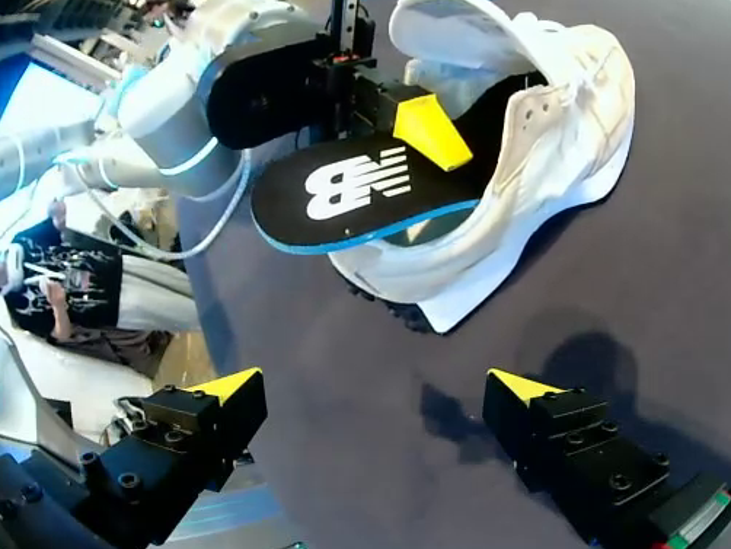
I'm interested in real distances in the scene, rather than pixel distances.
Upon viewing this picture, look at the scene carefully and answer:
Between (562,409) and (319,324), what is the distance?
24.2 centimetres

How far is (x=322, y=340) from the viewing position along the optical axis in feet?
0.916

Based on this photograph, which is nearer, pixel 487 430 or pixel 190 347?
pixel 487 430

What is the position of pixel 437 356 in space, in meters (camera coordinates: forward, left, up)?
(0.215, -0.052, -0.060)

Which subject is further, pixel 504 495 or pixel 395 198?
pixel 504 495

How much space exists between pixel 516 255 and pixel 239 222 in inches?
14.77

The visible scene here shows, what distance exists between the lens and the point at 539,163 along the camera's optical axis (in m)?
0.123

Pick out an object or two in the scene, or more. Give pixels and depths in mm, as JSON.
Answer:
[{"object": "insole", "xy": [357, 190], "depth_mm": 123}, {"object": "shoe", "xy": [552, 123], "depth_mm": 113}]

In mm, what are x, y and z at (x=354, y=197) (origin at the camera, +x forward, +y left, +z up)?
(121, 4, 31)

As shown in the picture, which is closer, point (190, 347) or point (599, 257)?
point (599, 257)

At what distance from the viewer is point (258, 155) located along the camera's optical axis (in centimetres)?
43.9

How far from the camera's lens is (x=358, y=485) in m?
0.222

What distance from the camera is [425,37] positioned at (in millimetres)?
121

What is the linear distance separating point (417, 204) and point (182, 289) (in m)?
1.570

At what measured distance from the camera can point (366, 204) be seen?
11.9 centimetres

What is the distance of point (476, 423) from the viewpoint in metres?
0.186

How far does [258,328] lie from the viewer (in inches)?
13.27

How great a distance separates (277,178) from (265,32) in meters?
0.135
